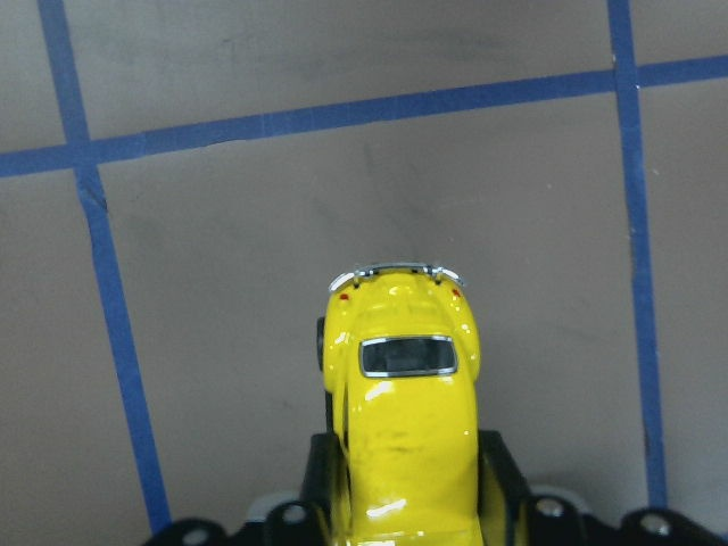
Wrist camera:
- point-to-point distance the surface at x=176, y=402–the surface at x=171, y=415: 0.3 inches
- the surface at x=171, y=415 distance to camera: 9.5 inches
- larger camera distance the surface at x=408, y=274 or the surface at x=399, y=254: The surface at x=399, y=254
